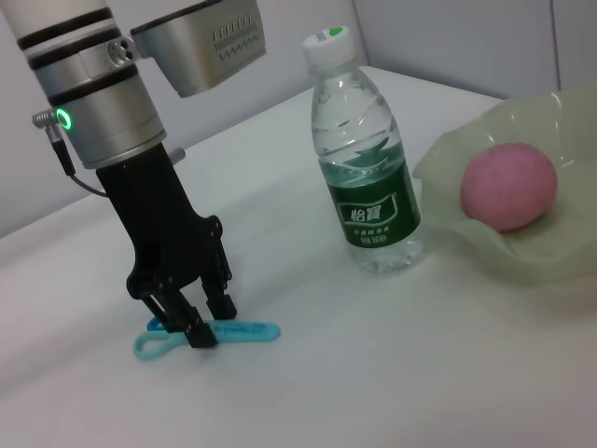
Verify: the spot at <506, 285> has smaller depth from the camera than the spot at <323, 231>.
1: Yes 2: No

1

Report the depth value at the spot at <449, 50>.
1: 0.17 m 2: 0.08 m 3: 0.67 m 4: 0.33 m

3

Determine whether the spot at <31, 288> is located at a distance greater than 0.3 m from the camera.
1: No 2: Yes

2

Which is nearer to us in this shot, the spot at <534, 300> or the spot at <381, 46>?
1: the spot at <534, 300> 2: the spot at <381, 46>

1

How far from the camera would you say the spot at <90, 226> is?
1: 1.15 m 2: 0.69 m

2

